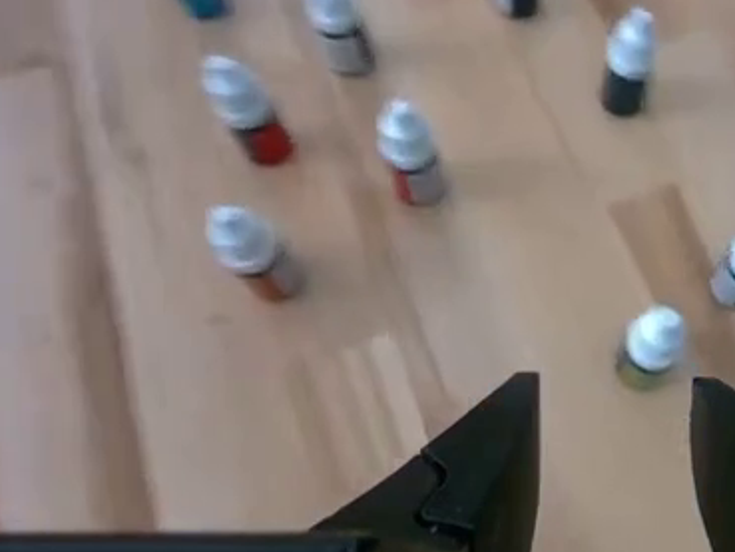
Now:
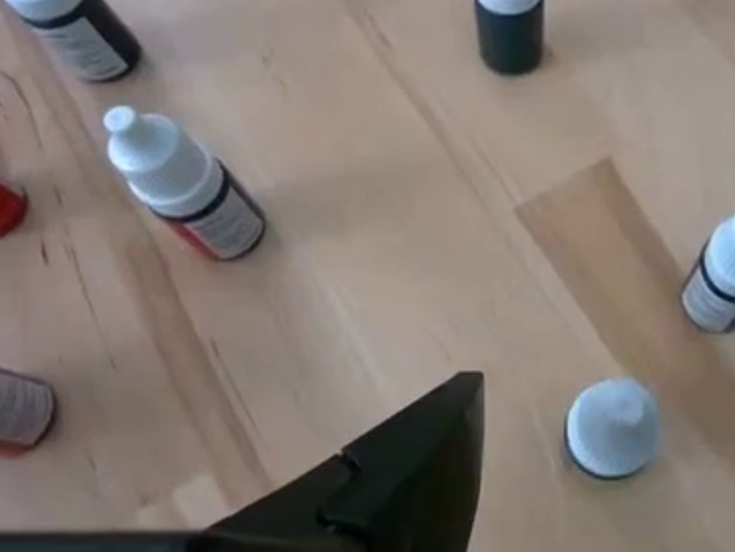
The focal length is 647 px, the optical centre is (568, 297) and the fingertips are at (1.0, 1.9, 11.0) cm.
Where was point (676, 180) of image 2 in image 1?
[718, 204]
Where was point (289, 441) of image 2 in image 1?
[444, 328]
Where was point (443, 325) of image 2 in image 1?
[551, 274]
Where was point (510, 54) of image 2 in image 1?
[621, 104]
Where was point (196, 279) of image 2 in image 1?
[394, 214]
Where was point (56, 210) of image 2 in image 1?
[310, 154]
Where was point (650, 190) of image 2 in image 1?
[700, 208]
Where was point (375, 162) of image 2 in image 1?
[520, 159]
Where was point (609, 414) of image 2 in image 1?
[658, 325]
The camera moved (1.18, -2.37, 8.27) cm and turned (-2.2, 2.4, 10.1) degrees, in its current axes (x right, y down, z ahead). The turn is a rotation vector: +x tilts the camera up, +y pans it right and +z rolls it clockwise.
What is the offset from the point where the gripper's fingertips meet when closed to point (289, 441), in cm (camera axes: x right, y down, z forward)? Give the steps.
Match in image 1: (444, 328)
Lens distortion: small
Corrected for the turn = (444, 328) rotated by (2.2, -2.4, -10.1) degrees = (421, 327)
Parallax in x = 421 - 289 = 132 px
Pixels from centre = 421 - 568 = -147 px
Depth = (focal length * move right - pixels from centre * move ahead) / parallax = (647 * 1.18 - (-147) * 8.27) / 132 = (763.46 - (-1215.69)) / 132 = 1979.15 / 132 = 15.0 cm
Right of the camera = (x - centre x) * depth / focal length = (289 - 568) * 15.0 / 647 = -6.5 cm
Down from the camera = (y - centre y) * depth / focal length = (441 - 297) * 15.0 / 647 = 3.3 cm
From the fingertips = (right, down, depth) - fingertips = (-6.5, 3.3, 15.0) - (1.0, 1.9, 11.0) = (-7.5, 1.4, 4.0) cm
Between the fingers? no
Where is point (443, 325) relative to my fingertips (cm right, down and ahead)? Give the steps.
Match in image 1: (551, 274)
Lens distortion: small
Corrected for the turn = (551, 274) rotated by (2.2, -2.4, -10.1) degrees = (518, 255)
Parallax in x = 518 - 443 = 75 px
Pixels from centre = 518 - 568 = -50 px
Depth = (focal length * move right - pixels from centre * move ahead) / parallax = (647 * 1.18 - (-50) * 8.27) / 75 = (763.46 - (-413.5)) / 75 = 1176.96 / 75 = 15.7 cm
Right of the camera = (x - centre x) * depth / focal length = (443 - 568) * 15.7 / 647 = -3.0 cm
Down from the camera = (y - centre y) * depth / focal length = (325 - 297) * 15.7 / 647 = 0.7 cm
From the fingertips = (right, down, depth) - fingertips = (-3.0, 0.7, 15.7) - (1.0, 1.9, 11.0) = (-4.0, -1.2, 4.7) cm
Between the fingers? no
